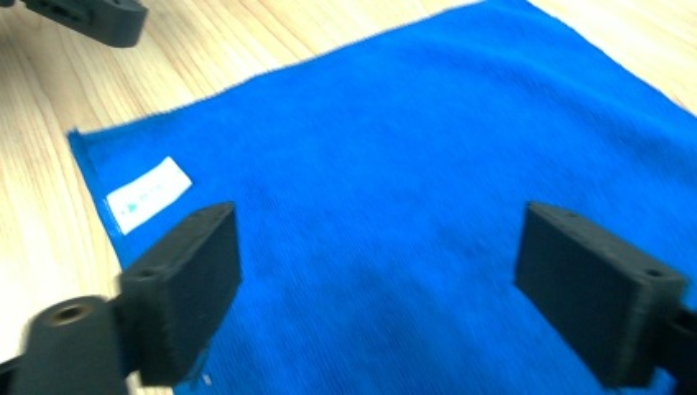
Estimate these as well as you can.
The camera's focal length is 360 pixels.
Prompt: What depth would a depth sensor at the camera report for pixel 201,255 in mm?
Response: 73 mm

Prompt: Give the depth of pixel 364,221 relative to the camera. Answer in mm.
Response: 160 mm

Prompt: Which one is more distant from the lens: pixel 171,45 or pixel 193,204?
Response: pixel 171,45

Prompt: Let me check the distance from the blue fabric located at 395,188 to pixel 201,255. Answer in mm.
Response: 110 mm

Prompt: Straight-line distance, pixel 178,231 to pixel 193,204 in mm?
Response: 91 mm

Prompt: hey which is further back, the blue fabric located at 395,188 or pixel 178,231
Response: the blue fabric located at 395,188

